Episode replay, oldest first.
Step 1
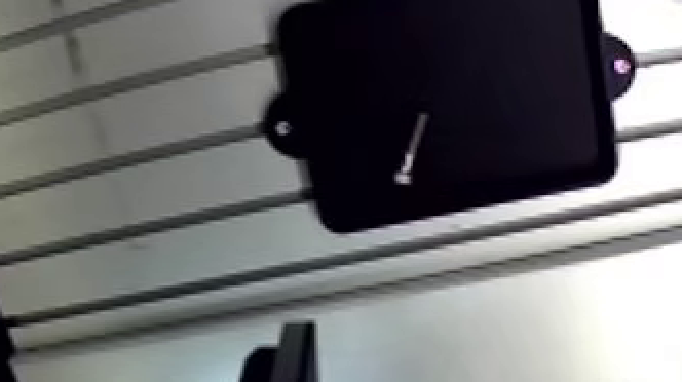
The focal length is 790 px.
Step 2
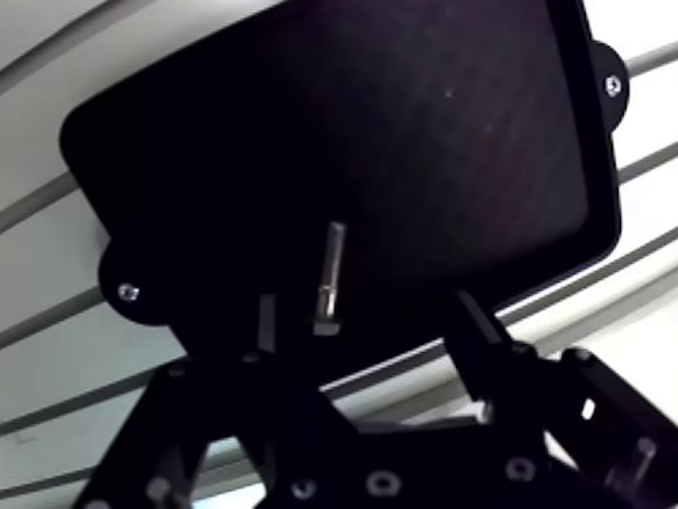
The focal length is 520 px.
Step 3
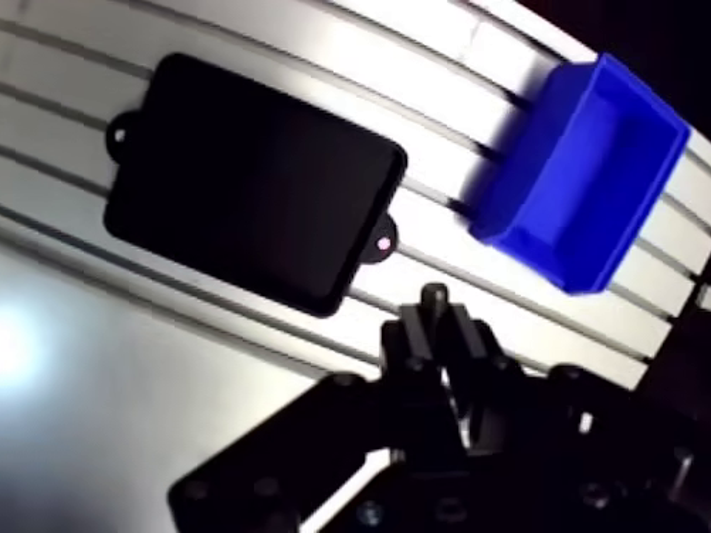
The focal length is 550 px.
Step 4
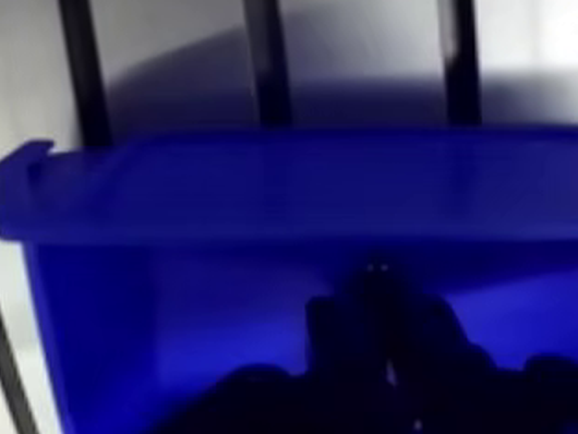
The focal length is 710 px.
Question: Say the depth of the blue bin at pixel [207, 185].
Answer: The blue bin at pixel [207, 185] sits about 0.14 meters away.

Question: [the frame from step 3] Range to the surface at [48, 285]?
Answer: I'd say 0.40 meters.

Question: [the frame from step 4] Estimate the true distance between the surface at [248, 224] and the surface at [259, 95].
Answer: ~0.07 meters

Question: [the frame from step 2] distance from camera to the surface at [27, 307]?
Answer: Approximately 0.20 meters.

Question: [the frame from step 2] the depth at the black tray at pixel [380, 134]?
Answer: It's roughly 0.19 meters from the lens.

